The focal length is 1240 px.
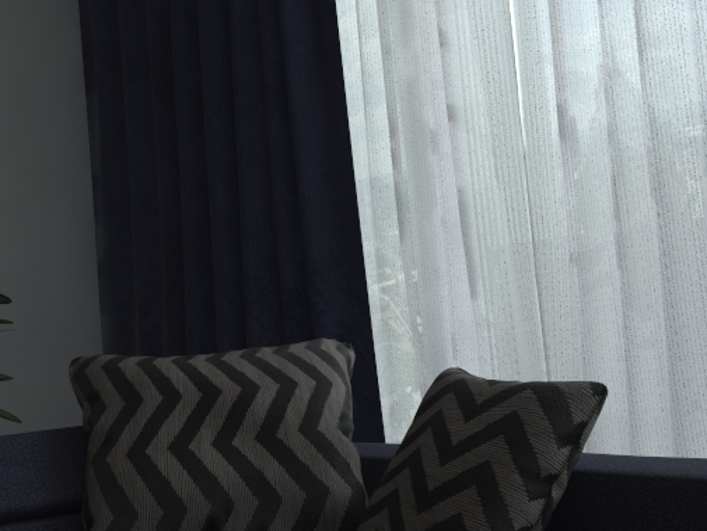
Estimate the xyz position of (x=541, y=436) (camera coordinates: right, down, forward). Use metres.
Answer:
(0.30, 0.27, 1.99)

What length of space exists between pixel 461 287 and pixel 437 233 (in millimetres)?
182

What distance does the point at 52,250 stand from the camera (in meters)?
4.57

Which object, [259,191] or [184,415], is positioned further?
[259,191]

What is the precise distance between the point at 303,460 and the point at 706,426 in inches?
34.6

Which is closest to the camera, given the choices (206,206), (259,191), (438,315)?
(438,315)

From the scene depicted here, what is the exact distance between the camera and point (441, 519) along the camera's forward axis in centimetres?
201

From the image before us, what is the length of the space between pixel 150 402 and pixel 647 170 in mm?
1198

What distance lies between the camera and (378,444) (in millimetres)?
2571

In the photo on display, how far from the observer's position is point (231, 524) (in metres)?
2.28

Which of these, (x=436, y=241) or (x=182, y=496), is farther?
(x=436, y=241)

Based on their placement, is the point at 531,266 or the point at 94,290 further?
the point at 94,290

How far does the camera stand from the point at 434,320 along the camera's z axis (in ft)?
10.8

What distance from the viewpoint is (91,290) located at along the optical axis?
15.3ft

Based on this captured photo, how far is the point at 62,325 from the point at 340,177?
5.21 ft

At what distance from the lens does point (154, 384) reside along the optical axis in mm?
2421

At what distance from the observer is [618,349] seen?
2.83m

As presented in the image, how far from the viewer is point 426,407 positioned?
7.36 feet

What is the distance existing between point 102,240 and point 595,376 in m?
2.34

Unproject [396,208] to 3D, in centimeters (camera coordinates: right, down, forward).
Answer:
(12, -15, 331)

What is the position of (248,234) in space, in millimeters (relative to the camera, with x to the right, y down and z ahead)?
(-321, -95, 3768)

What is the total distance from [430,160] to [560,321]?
2.03 feet

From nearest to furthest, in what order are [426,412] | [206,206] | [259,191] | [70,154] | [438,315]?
[426,412] → [438,315] → [259,191] → [206,206] → [70,154]
